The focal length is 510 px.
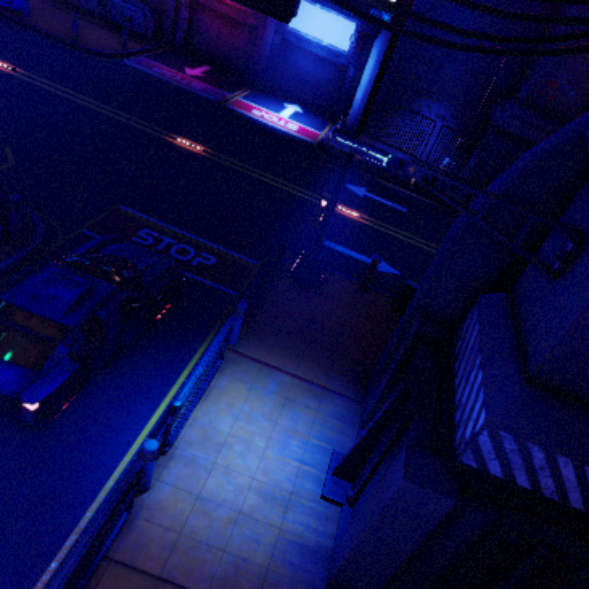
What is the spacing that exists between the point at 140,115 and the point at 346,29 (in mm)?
12080

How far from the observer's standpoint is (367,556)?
680 cm

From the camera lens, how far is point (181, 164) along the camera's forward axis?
18.2 metres

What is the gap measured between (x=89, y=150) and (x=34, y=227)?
5325 millimetres

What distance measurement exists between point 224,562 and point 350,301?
8.18 metres

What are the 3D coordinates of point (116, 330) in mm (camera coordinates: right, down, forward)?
(-3078, 680, 9174)

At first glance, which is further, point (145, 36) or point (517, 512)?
point (145, 36)

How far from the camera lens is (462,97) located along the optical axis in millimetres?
25391

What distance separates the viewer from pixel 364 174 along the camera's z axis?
921 inches

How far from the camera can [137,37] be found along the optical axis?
93.3 ft

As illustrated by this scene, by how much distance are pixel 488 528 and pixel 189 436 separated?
5.14 meters

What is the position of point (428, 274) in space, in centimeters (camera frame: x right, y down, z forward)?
(257, -34, 968)

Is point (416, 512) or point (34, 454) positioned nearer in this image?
point (416, 512)

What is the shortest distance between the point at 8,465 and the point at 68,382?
4.96ft

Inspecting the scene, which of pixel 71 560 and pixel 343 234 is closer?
pixel 71 560

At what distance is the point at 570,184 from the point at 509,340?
8.59 ft

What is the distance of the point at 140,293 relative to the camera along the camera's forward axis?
9.95 m

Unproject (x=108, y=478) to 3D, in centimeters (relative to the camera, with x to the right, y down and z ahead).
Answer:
(-292, 295, 810)

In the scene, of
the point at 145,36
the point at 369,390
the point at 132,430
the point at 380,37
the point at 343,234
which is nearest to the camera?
the point at 132,430

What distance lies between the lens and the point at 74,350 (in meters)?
8.12

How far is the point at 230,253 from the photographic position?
14637 millimetres

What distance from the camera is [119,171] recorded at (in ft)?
54.2

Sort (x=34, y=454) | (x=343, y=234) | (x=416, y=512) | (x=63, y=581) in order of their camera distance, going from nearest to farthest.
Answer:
(x=63, y=581) < (x=416, y=512) < (x=34, y=454) < (x=343, y=234)
